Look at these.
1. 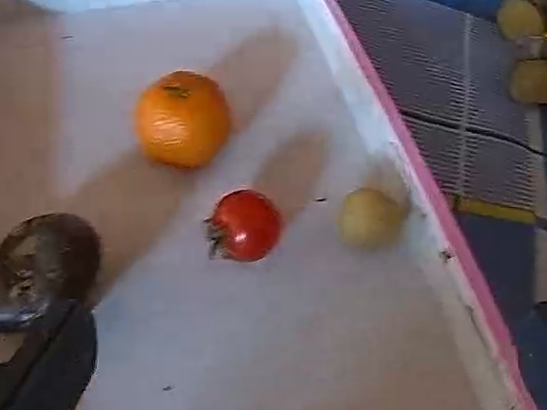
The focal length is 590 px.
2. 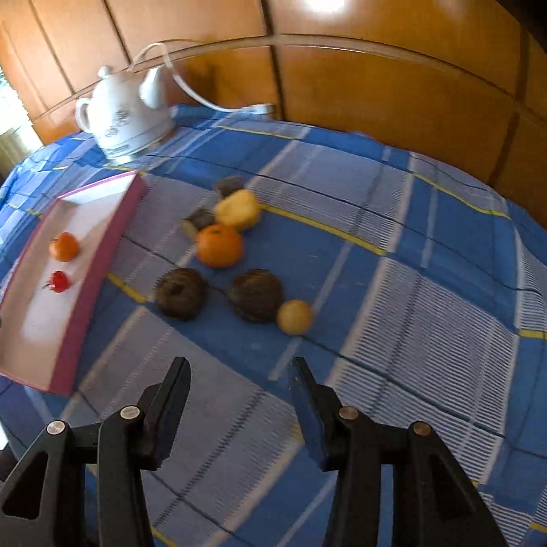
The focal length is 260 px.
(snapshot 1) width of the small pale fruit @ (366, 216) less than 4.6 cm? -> Yes
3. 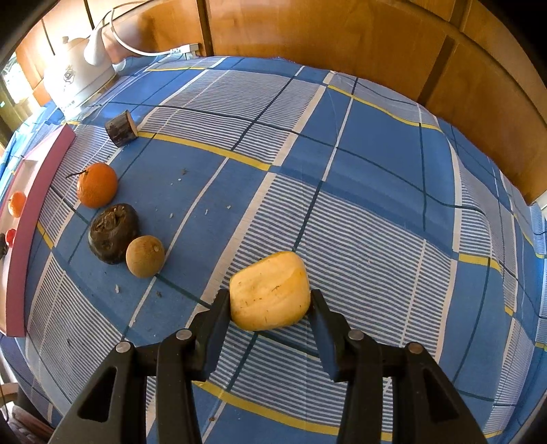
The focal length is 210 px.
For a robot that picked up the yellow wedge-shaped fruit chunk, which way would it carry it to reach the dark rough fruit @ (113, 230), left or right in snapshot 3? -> Left
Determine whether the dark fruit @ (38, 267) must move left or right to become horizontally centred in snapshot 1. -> Right
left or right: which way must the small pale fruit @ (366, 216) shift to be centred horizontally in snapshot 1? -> Left
